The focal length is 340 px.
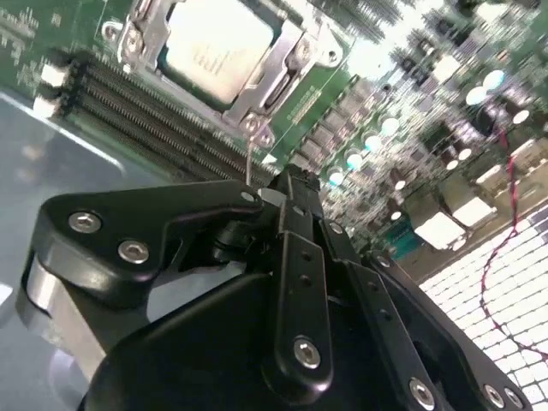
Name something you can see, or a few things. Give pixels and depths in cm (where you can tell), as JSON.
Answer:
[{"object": "cpu cover", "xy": [282, 60], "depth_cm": 16.1}, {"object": "thin wire lever", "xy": [249, 154]}]

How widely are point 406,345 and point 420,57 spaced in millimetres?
133

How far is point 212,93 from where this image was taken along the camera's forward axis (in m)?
0.174

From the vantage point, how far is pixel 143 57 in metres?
0.167

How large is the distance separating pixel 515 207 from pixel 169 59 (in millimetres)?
186

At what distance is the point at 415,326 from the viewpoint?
3.90 inches

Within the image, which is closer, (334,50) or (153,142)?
(334,50)

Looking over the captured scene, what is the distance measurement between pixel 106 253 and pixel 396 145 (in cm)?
16.4

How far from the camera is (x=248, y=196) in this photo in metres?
0.111

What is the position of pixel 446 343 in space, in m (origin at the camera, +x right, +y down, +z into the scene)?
(0.047, 0.038, 0.091)

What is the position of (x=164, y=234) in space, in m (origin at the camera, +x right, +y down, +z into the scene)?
(-0.025, 0.007, 0.078)

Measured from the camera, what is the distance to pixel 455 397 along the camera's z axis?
0.265 ft

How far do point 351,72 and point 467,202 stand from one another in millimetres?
89

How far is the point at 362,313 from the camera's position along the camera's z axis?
0.272 feet

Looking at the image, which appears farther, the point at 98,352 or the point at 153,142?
the point at 153,142

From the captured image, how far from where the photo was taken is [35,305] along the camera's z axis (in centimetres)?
7.4

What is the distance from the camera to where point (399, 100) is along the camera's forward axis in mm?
173

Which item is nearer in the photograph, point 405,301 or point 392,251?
point 405,301
